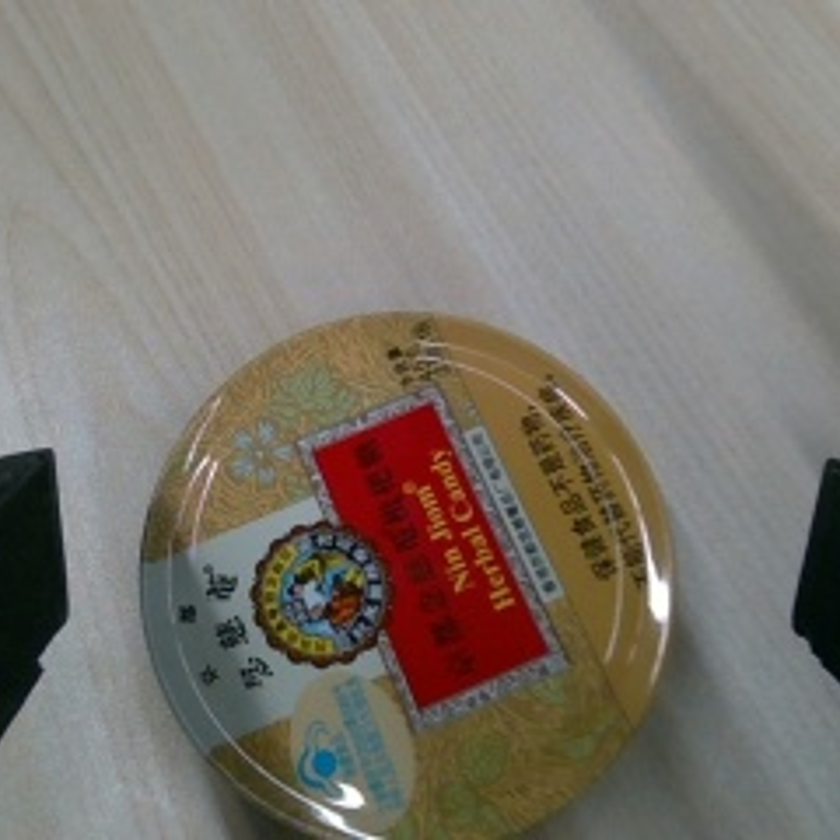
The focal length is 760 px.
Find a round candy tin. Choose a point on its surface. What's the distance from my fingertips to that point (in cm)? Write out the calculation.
Where the fingertips would meet: at (412, 464), depth ≈ 11.2 cm
Round candy tin: at (407, 554), depth ≈ 9.9 cm
Forward = object depth - fingertip depth = 9.9 - 11.2 = -1.3 cm
Right of the fingertips ≈ -0.2 cm
Down from the fingertips ≈ 1.1 cm
Distance = √(forward² + right² + down²) = √((-1.3)² + (-0.2)² + 1.1²) = 1.7 cm
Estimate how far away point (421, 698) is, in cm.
9.4
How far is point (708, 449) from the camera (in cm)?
12.4
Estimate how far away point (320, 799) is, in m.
0.09
